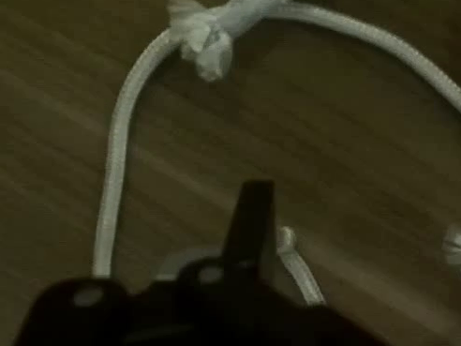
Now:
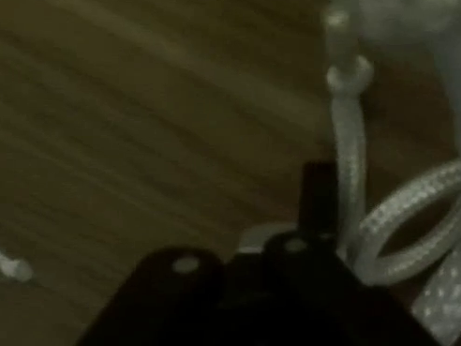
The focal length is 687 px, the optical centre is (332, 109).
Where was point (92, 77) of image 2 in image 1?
[142, 194]
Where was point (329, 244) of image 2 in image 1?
on the gripper
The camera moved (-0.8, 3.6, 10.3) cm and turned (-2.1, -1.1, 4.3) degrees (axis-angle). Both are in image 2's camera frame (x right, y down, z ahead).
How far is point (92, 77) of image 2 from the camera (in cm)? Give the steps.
In image 1: (142, 194)
Lens distortion: small
With the camera's turn undone = (142, 194) rotated by (2.1, 1.1, -4.3) degrees = (163, 182)
Parallax in y = 182 - 77 = 105 px
Pixels from centre = 182 - 109 = 73 px
Depth = (focal length · move down - pixels from centre · move ahead) / parallax = (687 · 3.6 - 73 · 10.3) / 105 = (2473.2 - 751.9) / 105 = 1721.3 / 105 = 16.4 cm
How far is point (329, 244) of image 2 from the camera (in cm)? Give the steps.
In image 1: it moves with the camera, so can't triangulate
Estimated depth ≈ 12.7 cm
